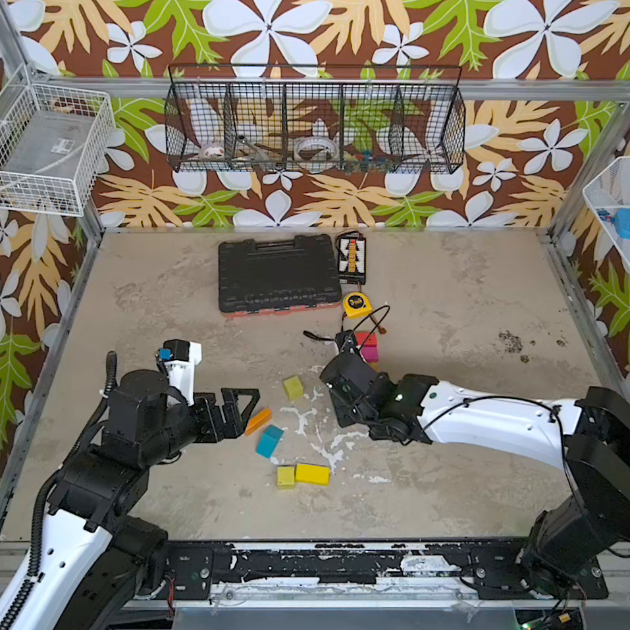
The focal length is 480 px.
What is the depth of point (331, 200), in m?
1.198
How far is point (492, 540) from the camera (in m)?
0.798
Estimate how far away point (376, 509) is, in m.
0.820
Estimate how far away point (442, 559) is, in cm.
77.4
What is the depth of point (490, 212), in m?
1.229
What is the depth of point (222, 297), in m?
1.036
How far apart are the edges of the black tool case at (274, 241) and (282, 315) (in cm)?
20.0
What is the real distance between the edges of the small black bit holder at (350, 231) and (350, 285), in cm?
15.5
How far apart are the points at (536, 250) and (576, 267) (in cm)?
10.5
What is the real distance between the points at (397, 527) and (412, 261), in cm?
59.1
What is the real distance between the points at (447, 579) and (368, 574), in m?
0.126
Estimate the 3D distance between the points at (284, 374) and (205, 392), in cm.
24.3
